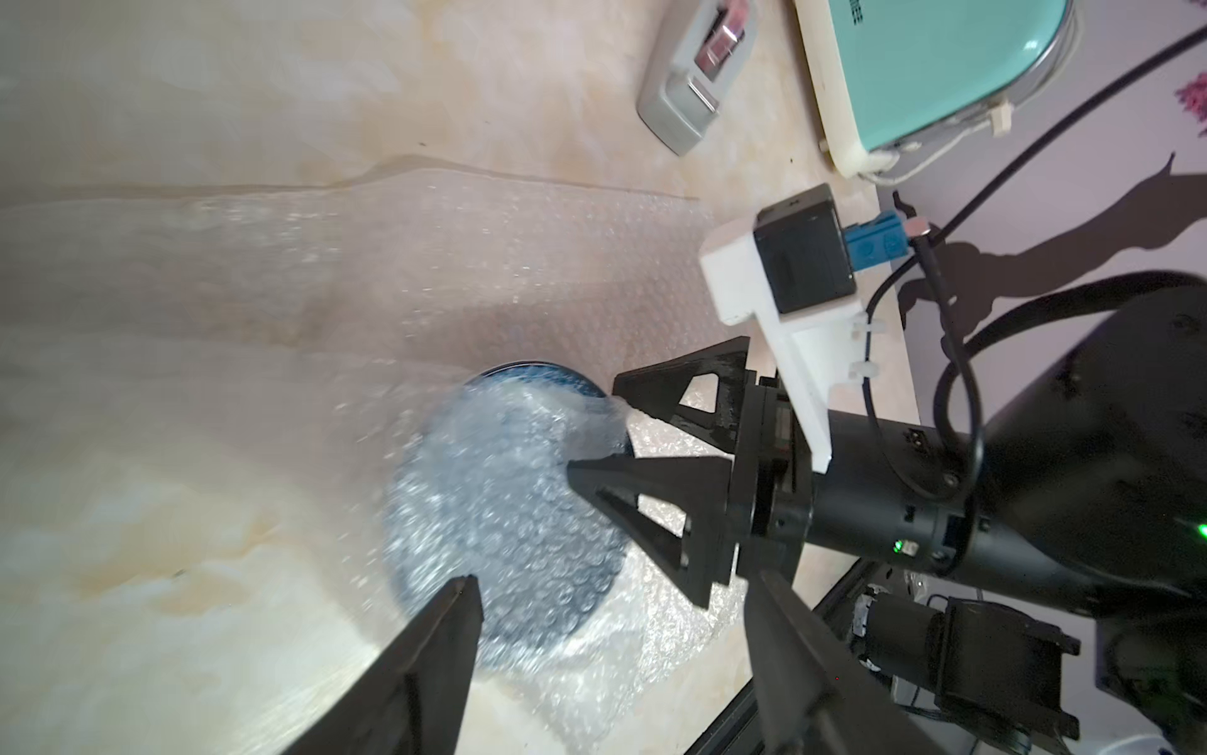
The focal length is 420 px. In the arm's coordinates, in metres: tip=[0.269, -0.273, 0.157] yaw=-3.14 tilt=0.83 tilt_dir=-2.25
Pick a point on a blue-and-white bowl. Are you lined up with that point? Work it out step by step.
Blue-and-white bowl: pixel (509, 523)
Going straight down, the gripper lands at: (480, 528)
Gap right in the picture ≈ 0.012 m
Gap up in the picture ≈ 0.000 m
Picture right, in the arm's axes = (cos(yaw), sin(yaw)) = (cos(-3.14), sin(-3.14)) = (-1.000, -0.002)
Picture up, in the arm's axes = (-sin(yaw), cos(yaw)) = (0.002, -1.000)
Move = gap right × picture right + gap up × picture up = 0.012 × (-1.000, -0.002) + 0.000 × (0.002, -1.000) = (-0.012, 0.000) m
Target = tip + move = (0.269, -0.273) + (-0.012, 0.000) = (0.257, -0.273) m
Length of the move = √((-0.012)² + 0.000²) = 0.012 m
Lined up (within 0.02 m)? 0.012 < 0.02, so yes
